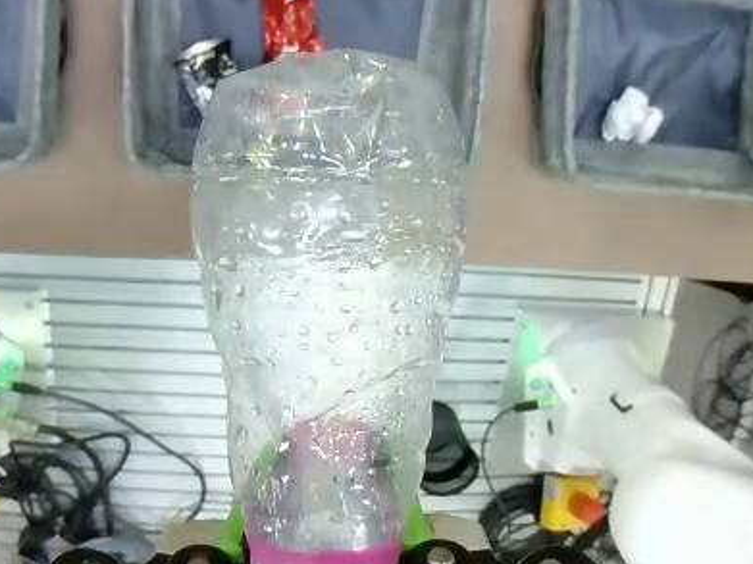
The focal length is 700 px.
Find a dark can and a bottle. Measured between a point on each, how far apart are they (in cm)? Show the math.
Dark can: at (207, 62), depth ≈ 54.2 cm
Bottle: at (330, 154), depth ≈ 9.9 cm
Gap in the image plane ≈ 18.5 cm
Depth gap = 54.2 - 9.9 = 44.3 cm
Distance = √(gap in the image plane² + depth gap²) = √(18.5² + 44.3²) = 48.0 cm
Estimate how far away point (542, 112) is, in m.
0.585
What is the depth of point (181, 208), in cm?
63.7
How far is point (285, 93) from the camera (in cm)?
10.2
